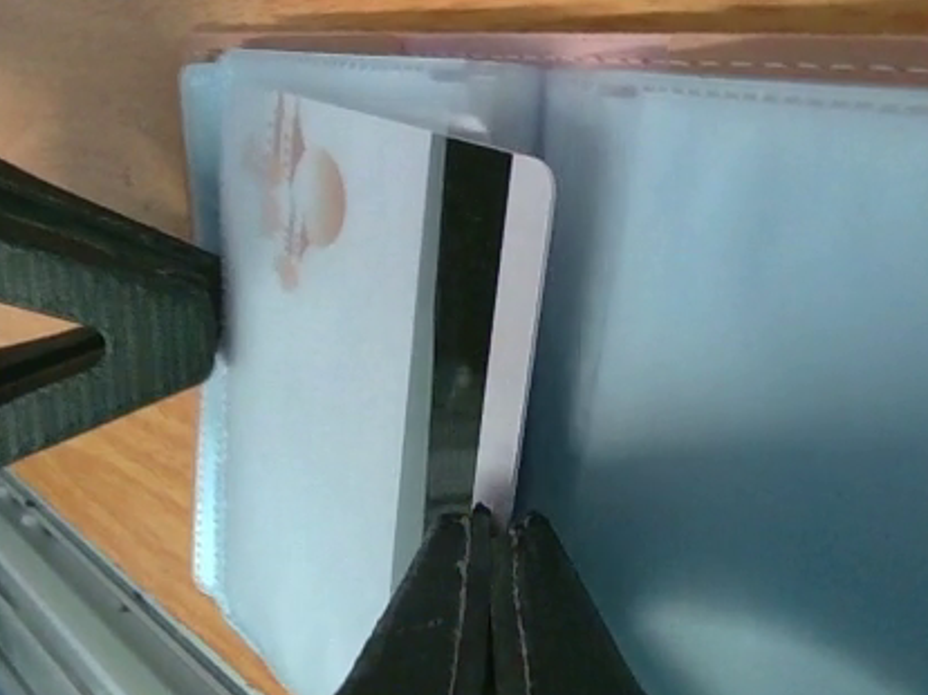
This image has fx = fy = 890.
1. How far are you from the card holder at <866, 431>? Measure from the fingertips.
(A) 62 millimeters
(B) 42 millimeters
(B) 42 millimeters
